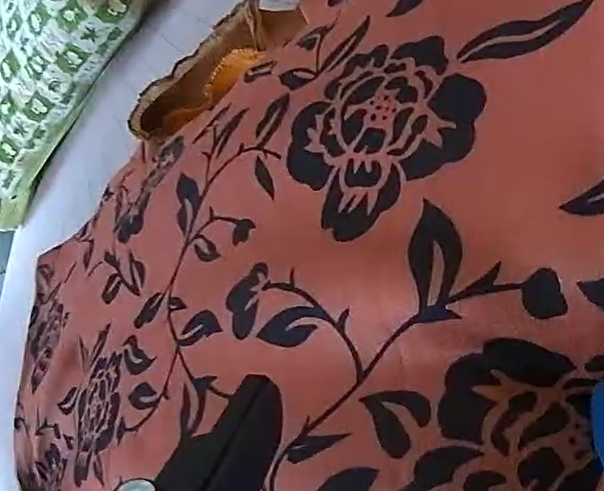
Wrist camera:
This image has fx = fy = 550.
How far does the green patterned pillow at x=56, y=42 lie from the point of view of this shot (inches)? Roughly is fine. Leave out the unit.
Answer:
26
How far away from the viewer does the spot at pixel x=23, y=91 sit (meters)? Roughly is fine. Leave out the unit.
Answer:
0.72
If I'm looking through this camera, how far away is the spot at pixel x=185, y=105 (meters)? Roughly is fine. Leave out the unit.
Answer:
0.36
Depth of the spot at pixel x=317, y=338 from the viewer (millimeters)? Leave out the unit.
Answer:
157
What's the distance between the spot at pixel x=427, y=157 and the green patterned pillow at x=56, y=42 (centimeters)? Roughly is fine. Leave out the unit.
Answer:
69
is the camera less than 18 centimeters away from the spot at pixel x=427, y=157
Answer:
Yes.
